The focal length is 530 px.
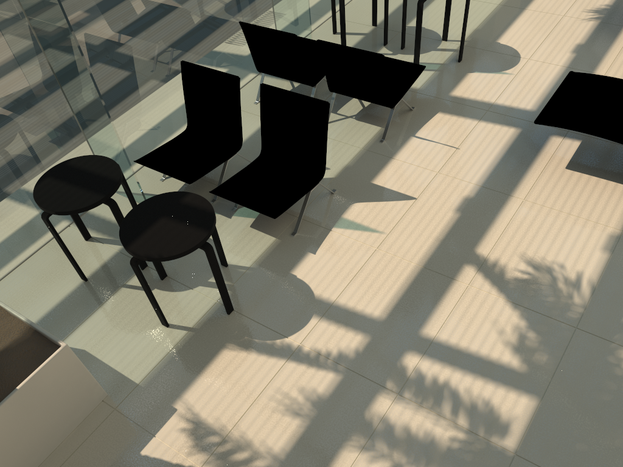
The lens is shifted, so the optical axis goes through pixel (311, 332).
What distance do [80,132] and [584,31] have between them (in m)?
5.74

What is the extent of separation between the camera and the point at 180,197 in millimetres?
3871

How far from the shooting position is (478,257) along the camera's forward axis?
4.29 meters

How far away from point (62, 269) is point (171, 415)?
192cm

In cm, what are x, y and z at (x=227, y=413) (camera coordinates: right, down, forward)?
(-58, 56, 366)

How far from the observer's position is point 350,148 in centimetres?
530

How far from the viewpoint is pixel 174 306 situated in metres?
4.28

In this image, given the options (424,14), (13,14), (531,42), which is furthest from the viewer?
(424,14)

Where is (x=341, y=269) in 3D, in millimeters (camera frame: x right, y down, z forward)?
(247, -513, 4350)

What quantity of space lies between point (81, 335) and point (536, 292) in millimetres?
3551

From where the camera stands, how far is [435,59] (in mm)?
6150

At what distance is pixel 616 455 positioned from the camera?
3243mm

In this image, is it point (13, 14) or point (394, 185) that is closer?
point (13, 14)

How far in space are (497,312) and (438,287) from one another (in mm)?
483

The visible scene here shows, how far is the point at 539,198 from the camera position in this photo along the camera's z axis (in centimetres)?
463

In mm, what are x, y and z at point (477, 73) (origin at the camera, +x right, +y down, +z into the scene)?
(1849, -2871, 5894)

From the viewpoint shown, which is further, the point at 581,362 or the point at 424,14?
the point at 424,14

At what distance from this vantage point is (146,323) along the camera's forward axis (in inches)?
166

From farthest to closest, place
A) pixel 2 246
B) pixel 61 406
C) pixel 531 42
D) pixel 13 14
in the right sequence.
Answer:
pixel 531 42 → pixel 2 246 → pixel 13 14 → pixel 61 406

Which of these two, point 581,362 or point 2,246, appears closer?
point 581,362

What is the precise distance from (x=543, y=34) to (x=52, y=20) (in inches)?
211

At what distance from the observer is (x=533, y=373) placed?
3.62 m

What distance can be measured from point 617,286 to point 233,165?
3.60m
